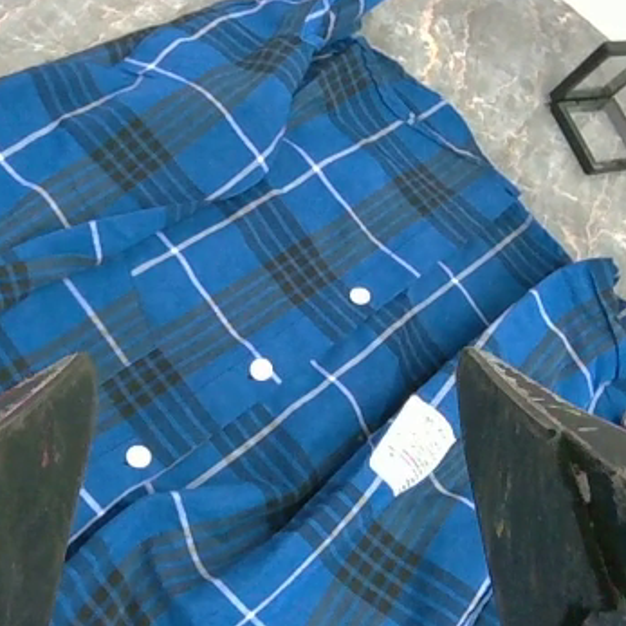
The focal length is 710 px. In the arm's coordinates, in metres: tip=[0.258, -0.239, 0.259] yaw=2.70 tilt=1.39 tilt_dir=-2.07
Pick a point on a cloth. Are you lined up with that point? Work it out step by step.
Cloth: pixel (222, 202)
Where the gripper would land if it went straight down: (148, 542)
Offset right in the image ≈ 0.030 m
Offset up in the image ≈ 0.208 m
Image right, in the arm's axes = (cos(yaw), sin(yaw)) = (cos(2.70), sin(2.70)) = (-0.904, 0.427)
Image up, in the arm's axes = (-sin(yaw), cos(yaw)) = (-0.427, -0.904)
Move = offset right * image right + offset up * image up = 0.030 * (-0.904, 0.427) + 0.208 * (-0.427, -0.904) = (-0.116, -0.175) m
New position = tip + move = (0.258, -0.239) + (-0.116, -0.175) = (0.142, -0.414) m
Length of the move = sqrt((-0.116)^2 + (-0.175)^2) = 0.210 m
Lined up (within 0.02 m)? 0.210 >= 0.02, so no
